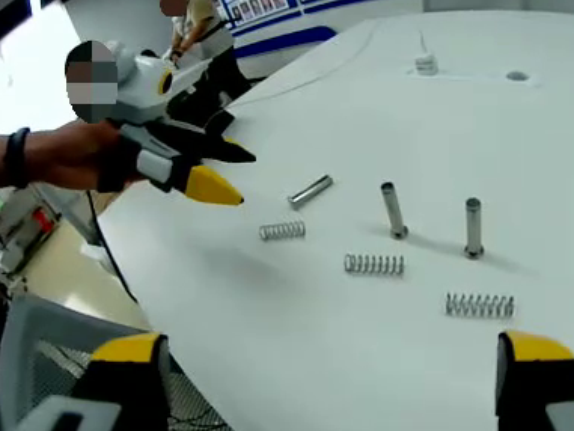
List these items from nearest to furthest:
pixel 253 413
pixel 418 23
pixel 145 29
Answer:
1. pixel 253 413
2. pixel 418 23
3. pixel 145 29

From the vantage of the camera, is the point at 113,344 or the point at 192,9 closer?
the point at 113,344

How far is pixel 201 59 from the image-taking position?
7.072 feet

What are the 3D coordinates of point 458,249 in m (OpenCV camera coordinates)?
(0.144, 0.031, 0.240)

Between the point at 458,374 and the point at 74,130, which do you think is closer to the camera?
the point at 458,374

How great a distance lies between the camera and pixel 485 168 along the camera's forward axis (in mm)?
287

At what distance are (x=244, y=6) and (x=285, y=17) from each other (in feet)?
1.956

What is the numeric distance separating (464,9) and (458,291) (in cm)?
192.4

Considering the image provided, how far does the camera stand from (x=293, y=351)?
24.3 centimetres

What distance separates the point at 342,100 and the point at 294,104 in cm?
12.0

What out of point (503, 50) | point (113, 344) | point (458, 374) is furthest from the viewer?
point (503, 50)

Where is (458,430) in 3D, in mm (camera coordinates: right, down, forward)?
(99, 139, 144)

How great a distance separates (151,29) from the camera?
11.833ft

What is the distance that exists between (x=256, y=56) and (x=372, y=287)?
3.782 metres

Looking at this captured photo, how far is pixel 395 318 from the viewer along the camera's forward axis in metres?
0.224

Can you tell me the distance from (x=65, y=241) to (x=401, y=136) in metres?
3.731

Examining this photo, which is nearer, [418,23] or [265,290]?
[265,290]

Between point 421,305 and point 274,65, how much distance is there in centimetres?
364.2

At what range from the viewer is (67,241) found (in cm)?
291.8

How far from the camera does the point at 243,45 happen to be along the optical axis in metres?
3.458

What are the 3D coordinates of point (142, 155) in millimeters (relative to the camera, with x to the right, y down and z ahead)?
(-122, -47, 243)

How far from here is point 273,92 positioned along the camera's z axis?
2.465ft

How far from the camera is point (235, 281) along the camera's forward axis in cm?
33.1
